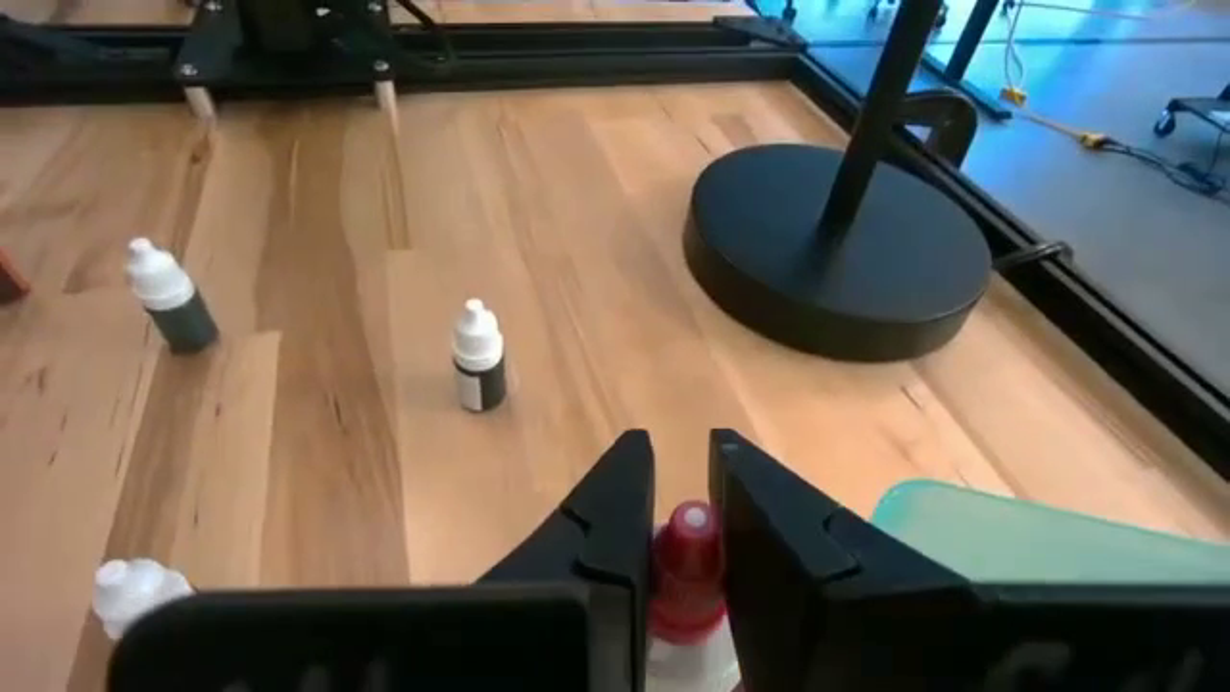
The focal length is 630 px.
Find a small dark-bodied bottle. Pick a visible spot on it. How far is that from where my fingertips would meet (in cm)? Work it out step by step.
Where the fingertips would meet: pixel (686, 455), depth: about 10.9 cm
Small dark-bodied bottle: pixel (168, 295), depth: about 22.8 cm
Forward = object depth - fingertip depth = 22.8 - 10.9 = 11.9 cm
Right of the fingertips: about -17.9 cm
Down from the fingertips: about -3.8 cm
Straight-line distance = sqrt(forward^2 + right^2 + down^2) = sqrt(11.9^2 + (-17.9)^2 + (-3.8)^2) = 21.8 cm
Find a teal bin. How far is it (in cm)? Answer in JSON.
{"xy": [1002, 539], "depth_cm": 15.0}
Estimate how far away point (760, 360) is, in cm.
27.7
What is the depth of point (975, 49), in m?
2.86
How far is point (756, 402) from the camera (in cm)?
25.9
